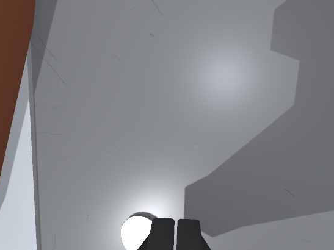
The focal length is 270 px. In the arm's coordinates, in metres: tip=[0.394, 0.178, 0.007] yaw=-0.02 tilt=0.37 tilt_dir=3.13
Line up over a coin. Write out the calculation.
Coin: at (135, 231)
Where the gripper would land: (184, 224)
Gap right in the picture ≈ -0.021 m
Gap up in the picture ≈ -0.008 m
Picture right, in the arm's axes = (cos(yaw), sin(yaw)) = (cos(-0.02), sin(-0.02)) = (1.000, -0.020)
Picture up, in the arm's axes = (-sin(yaw), cos(yaw)) = (0.020, 1.000)
Move = gap right · picture right + gap up · picture up = -0.021 · (1.000, -0.020) + (-0.008) · (0.020, 1.000) = (-0.021, -0.008) m
Target = tip + move = (0.394, 0.178) + (-0.021, -0.008) = (0.373, 0.170) m
Length of the move = √((-0.021)² + (-0.008)²) = 0.022 m
Lined up before the move (within 0.02 m)? 0.022 ≥ 0.02, so no
